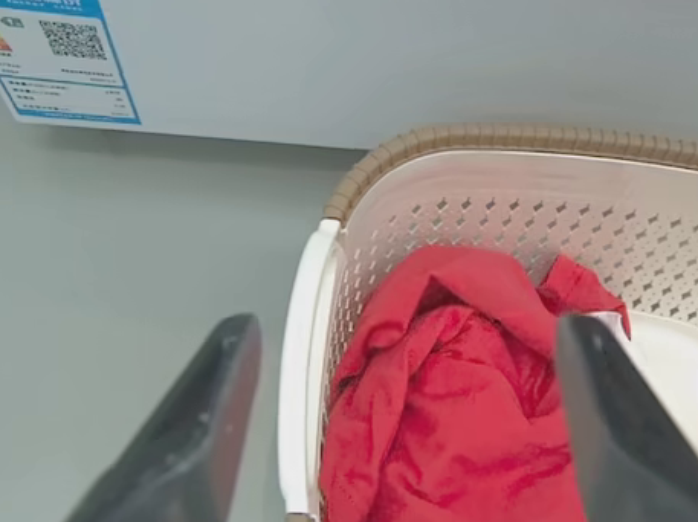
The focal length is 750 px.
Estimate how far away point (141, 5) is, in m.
0.345
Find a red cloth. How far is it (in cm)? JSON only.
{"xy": [454, 515], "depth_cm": 31.2}
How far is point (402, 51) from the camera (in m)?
0.372
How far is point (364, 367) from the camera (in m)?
0.341
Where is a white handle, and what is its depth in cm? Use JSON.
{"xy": [298, 408], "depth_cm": 27.6}
